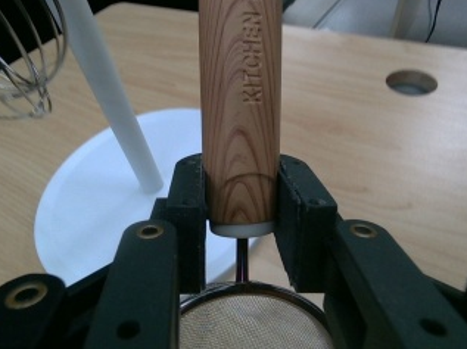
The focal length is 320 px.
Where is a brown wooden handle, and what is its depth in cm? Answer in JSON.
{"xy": [240, 106], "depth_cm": 9.0}
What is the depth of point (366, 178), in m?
0.265
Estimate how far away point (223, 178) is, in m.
0.094
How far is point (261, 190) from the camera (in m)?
0.094
